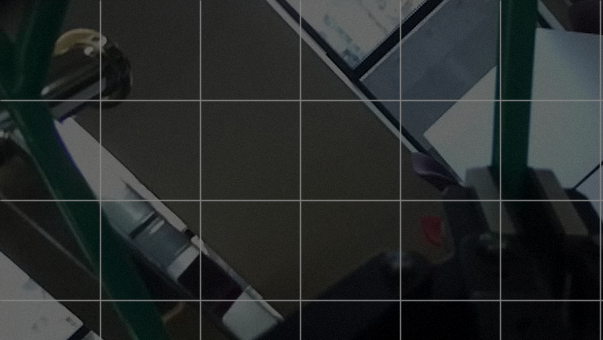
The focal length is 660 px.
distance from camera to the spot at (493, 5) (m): 3.63
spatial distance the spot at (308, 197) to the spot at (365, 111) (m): 0.56
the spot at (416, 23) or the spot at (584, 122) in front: spot at (584, 122)
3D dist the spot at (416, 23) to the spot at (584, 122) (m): 1.86
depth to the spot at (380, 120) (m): 3.53
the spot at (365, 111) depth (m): 3.53
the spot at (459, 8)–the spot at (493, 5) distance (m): 0.20
